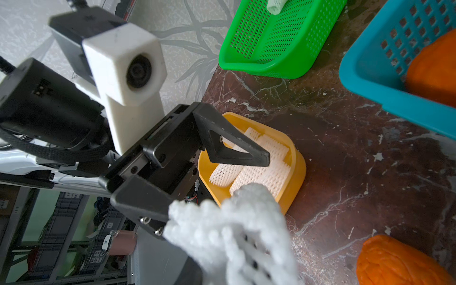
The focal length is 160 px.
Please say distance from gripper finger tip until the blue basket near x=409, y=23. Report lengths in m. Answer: approx. 0.249 metres
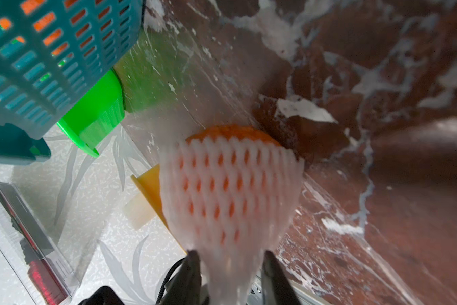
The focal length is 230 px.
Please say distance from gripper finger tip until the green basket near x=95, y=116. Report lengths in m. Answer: approx. 0.310 metres
